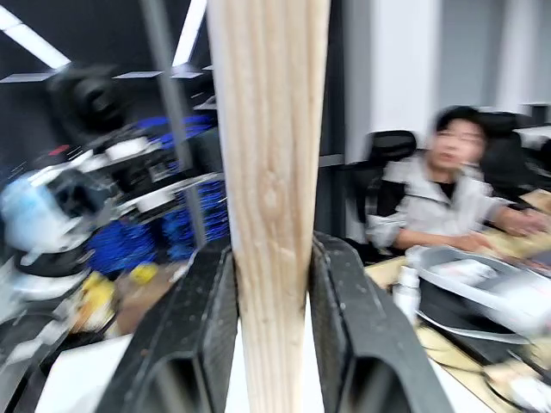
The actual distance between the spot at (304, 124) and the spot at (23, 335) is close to 0.368 meters.
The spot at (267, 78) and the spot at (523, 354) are 0.714 meters apart.
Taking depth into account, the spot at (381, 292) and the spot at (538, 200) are 1.452 meters apart.
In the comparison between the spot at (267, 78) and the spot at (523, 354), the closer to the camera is the spot at (267, 78).
